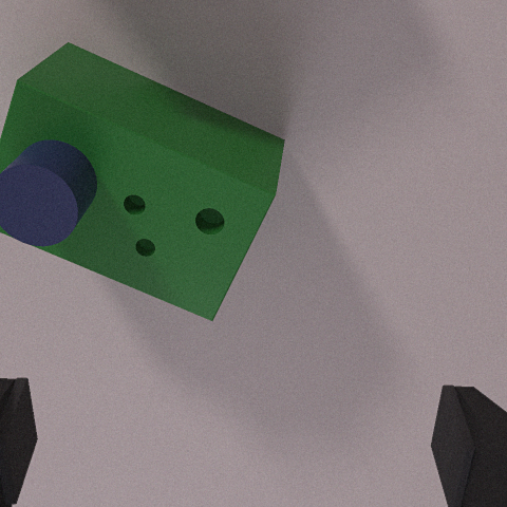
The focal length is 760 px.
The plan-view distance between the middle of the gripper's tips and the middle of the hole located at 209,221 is 2.2 centimeters.
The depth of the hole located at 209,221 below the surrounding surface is 0.8 centimeters.
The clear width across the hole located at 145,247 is 0.6 centimeters.
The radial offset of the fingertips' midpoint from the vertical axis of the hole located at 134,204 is 4.4 centimeters.
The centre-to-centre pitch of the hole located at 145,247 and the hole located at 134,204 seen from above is 1.5 centimeters.
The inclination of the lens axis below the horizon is 62°.
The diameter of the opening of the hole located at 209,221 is 0.9 centimeters.
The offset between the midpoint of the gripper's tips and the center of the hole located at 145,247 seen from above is 4.6 centimeters.
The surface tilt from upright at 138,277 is 90°.
